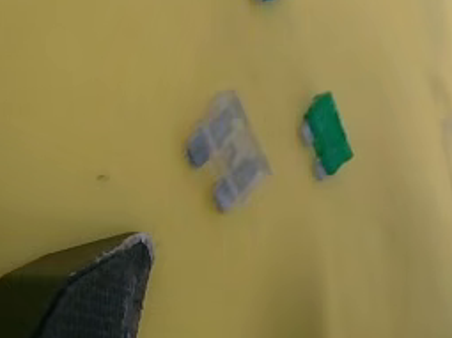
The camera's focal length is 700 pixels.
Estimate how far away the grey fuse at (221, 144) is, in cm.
12.9
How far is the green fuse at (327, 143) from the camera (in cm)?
17.5
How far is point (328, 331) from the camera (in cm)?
15.6
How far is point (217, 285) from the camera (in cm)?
11.8
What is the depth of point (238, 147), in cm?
13.3
